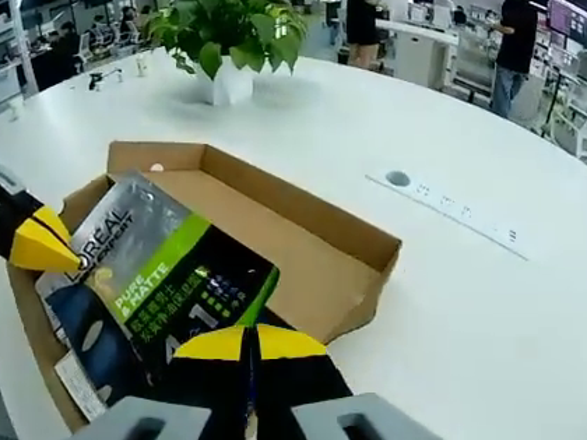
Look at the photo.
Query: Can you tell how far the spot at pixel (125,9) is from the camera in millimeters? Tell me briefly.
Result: 4241 mm or so.
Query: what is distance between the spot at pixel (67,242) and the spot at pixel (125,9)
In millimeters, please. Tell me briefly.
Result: Straight line: 6870 mm.
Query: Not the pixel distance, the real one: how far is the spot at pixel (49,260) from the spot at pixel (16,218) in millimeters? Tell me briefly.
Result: Roughly 35 mm.
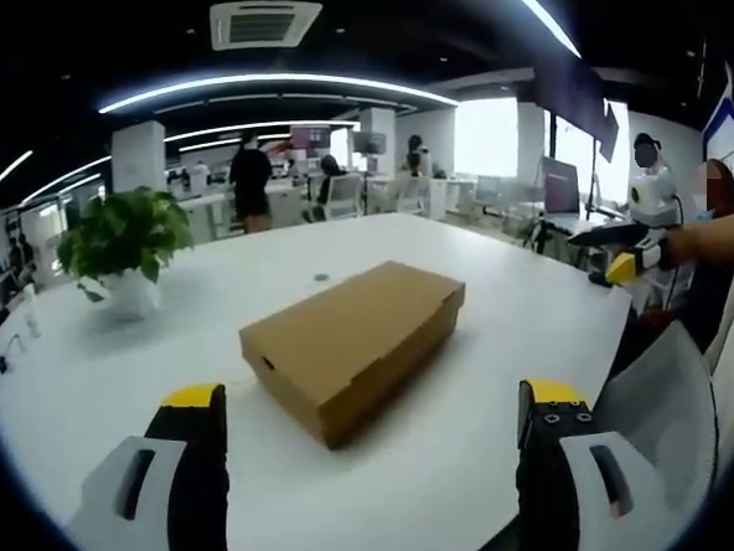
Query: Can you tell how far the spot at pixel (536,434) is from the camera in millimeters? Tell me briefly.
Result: 62 mm or so.
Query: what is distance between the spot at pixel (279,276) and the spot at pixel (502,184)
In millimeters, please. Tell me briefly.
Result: Straight line: 4732 mm.
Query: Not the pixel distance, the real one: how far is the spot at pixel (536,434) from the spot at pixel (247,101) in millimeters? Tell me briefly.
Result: Roughly 6236 mm.
